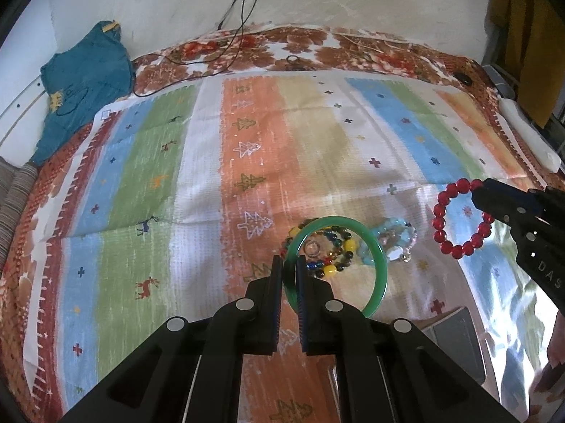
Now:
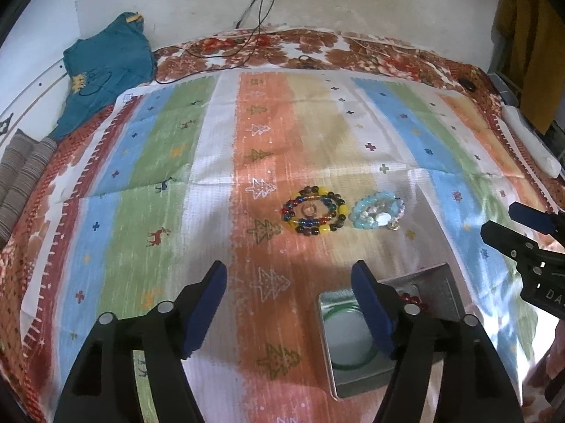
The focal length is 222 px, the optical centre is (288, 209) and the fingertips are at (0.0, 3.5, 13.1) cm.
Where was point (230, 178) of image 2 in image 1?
[219, 214]
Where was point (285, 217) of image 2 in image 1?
[285, 259]
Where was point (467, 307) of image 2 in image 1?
[479, 337]
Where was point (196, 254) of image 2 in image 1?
[191, 309]
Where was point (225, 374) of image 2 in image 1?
out of view
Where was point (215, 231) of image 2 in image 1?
[208, 281]
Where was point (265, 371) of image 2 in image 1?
out of view
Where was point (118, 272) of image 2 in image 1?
[111, 328]
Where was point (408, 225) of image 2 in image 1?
[420, 255]
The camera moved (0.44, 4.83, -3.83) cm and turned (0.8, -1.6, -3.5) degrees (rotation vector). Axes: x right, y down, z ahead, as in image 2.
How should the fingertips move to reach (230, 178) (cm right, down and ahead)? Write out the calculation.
In image 1: (219, 214)
Lens distortion: small
Corrected for the turn = (219, 214) rotated by (-0.8, 1.6, 3.5) degrees = (225, 213)
Disparity in y = 213 − 178 = 35 px
Pixels from centre = 213 − 209 = 4 px
Depth = (focal length × move down − pixels from centre × move ahead) / disparity = (222 × 4.83 − 4 × (-3.83)) / 35 = (1072.26 − (-15.32)) / 35 = 1087.58 / 35 = 31.1 cm
Right of the camera ≈ -8.4 cm
Down from the camera ≈ -4.4 cm
From the fingertips = (right, down, depth) − fingertips = (-8.4, -4.4, 31.1) − (0.0, 3.5, 13.1) = (-8.4, -7.9, 18.0) cm
Between the fingers? no
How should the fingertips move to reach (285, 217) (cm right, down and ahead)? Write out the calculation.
In image 1: (285, 259)
Lens distortion: small
Corrected for the turn = (285, 259) rotated by (-0.8, 1.6, 3.5) degrees = (288, 262)
Disparity in y = 262 − 217 = 45 px
Pixels from centre = 262 − 209 = 53 px
Depth = (focal length × move down − pixels from centre × move ahead) / disparity = (222 × 4.83 − 53 × (-3.83)) / 45 = (1072.26 − (-202.99)) / 45 = 1275.25 / 45 = 28.3 cm
Right of the camera = (x − centre x) × depth / focal length = (285 − 288) × 28.3 / 222 = -0.4 cm
Down from the camera = (y − centre y) × depth / focal length = (217 − 209) × 28.3 / 222 = 1.0 cm
From the fingertips = (right, down, depth) − fingertips = (-0.4, 1.0, 28.3) − (0.0, 3.5, 13.1) = (-0.4, -2.5, 15.2) cm
Between the fingers? no
